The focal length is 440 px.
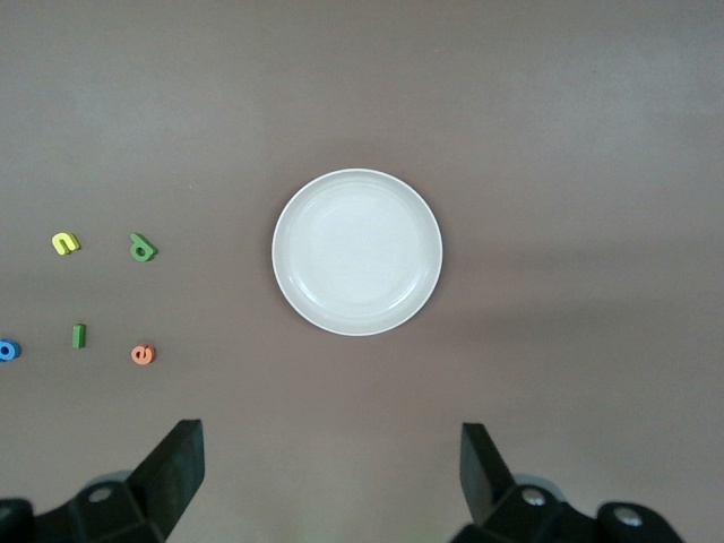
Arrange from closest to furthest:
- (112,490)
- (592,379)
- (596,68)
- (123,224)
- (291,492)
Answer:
(112,490) → (596,68) → (123,224) → (592,379) → (291,492)

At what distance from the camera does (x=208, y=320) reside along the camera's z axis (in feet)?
1.815

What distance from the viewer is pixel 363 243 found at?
527 mm

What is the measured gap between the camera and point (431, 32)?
477 millimetres

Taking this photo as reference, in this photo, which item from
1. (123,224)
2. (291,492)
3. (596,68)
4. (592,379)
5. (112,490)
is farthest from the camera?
(291,492)

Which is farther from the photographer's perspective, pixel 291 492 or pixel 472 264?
pixel 291 492

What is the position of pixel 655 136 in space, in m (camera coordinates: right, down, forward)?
(0.338, -0.159, 0.504)

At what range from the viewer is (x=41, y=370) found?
56.7 centimetres

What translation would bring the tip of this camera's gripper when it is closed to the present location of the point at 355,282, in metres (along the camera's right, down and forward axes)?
(0.000, -0.049, 0.374)

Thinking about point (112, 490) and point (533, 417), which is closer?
point (112, 490)

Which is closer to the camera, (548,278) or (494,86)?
(494,86)

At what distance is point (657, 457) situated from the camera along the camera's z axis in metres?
0.602

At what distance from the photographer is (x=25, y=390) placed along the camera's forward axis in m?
0.574

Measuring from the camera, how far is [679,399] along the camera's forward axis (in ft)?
1.909

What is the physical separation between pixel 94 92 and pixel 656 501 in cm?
90.4

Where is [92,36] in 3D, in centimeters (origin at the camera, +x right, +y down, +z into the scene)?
(-29.8, -25.9, 47.5)

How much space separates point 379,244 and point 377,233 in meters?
0.014

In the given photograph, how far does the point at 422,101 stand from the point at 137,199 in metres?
0.352

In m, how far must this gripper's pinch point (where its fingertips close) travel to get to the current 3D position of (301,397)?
0.433

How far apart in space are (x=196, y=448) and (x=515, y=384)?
0.507 m

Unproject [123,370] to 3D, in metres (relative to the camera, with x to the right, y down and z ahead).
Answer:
(-0.315, 0.127, 0.568)

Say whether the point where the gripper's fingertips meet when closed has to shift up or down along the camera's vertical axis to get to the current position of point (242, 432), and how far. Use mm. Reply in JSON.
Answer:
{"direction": "down", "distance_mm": 156}

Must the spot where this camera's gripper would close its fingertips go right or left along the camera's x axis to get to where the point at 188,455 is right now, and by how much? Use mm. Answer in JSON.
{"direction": "left", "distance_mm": 45}

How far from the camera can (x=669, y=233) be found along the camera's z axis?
0.531 meters

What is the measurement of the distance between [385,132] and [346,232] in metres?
0.123

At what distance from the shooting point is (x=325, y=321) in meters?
0.537

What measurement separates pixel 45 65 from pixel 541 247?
60.5cm
